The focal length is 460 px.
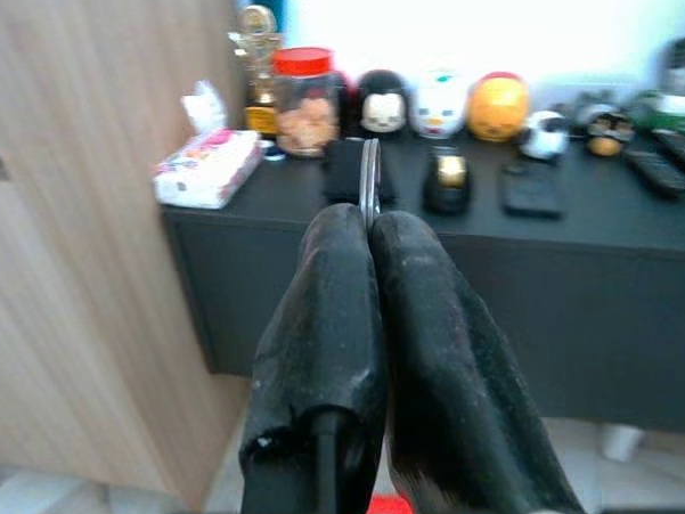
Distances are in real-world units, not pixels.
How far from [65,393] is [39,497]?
0.42 metres

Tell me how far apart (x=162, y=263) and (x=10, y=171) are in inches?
10.65

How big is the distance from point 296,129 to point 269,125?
90 mm

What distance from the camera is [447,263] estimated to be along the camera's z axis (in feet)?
0.23

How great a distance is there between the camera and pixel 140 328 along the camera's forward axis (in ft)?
2.15

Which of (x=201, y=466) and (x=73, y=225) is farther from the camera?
(x=201, y=466)

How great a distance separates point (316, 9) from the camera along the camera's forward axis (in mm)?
861

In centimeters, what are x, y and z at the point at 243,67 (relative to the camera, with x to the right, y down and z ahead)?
(-19.8, -37.7, 90.6)

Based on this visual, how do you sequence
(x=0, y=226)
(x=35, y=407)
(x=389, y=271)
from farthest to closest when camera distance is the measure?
(x=35, y=407) > (x=0, y=226) > (x=389, y=271)

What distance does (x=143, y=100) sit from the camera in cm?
62.0

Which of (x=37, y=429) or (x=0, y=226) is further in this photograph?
(x=37, y=429)

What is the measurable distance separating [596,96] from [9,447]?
1.24 metres

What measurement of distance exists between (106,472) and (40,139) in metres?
0.61

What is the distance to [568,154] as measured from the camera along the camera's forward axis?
0.78m

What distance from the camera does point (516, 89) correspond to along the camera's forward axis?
0.80m

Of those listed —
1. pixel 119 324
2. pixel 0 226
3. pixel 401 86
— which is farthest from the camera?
pixel 401 86

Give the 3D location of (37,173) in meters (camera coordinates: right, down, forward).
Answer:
(-0.314, -0.086, 0.470)

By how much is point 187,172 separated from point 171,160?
54mm

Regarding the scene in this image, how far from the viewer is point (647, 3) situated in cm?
77.6

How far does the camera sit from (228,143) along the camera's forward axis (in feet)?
2.29

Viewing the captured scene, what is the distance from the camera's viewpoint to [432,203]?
63.6 cm

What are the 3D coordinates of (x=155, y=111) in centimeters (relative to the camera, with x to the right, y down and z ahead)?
(-26.6, -20.7, 64.7)

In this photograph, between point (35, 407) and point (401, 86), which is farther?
point (401, 86)
